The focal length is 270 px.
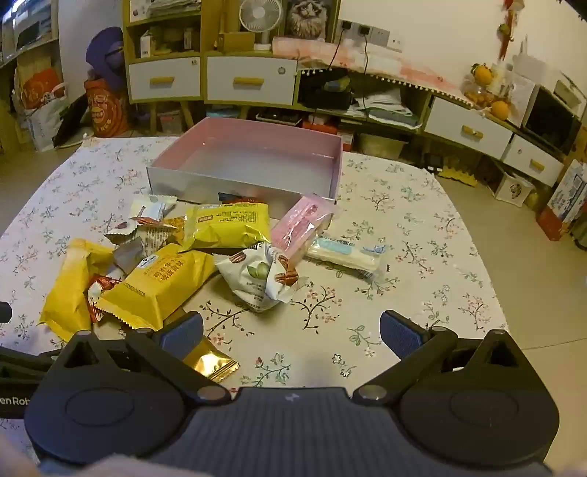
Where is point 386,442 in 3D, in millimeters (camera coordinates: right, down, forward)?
(18, 36, 40)

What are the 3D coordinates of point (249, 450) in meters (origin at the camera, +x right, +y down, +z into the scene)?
(-0.008, 0.036, 0.039)

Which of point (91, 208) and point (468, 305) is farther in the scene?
point (91, 208)

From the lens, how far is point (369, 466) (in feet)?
0.113

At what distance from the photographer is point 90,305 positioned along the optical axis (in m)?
0.200

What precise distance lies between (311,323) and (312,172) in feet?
0.862

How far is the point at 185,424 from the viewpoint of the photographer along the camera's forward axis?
44 millimetres

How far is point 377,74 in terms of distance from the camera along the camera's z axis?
0.862 m

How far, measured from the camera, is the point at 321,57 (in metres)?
0.843

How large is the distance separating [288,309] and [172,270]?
111mm

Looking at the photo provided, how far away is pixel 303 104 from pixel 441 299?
0.972 m

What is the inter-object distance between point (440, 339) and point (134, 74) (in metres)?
1.360

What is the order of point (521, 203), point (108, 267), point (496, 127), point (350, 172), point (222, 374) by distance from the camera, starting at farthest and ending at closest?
1. point (521, 203)
2. point (496, 127)
3. point (350, 172)
4. point (108, 267)
5. point (222, 374)

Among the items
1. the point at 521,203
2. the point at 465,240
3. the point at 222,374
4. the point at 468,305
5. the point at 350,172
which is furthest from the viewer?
the point at 521,203

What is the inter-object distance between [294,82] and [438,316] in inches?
38.99

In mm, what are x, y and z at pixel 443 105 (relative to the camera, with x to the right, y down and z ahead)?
(624, -588, 876)

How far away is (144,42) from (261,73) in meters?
0.569

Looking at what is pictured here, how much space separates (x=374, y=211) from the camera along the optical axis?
1.224 feet

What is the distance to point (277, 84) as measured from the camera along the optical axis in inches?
36.84

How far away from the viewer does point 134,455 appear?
0.032 metres

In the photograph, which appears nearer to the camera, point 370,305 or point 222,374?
point 222,374

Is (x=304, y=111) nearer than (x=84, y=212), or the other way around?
(x=84, y=212)

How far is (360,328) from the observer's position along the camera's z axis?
24.7 centimetres
